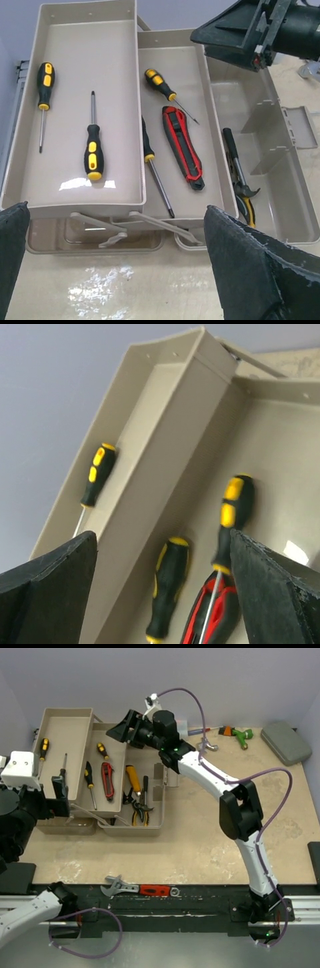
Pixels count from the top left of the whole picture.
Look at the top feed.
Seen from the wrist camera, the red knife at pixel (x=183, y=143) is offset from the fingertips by 3.5 in to the right.
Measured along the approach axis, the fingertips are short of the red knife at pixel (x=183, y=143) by 9.6 in.
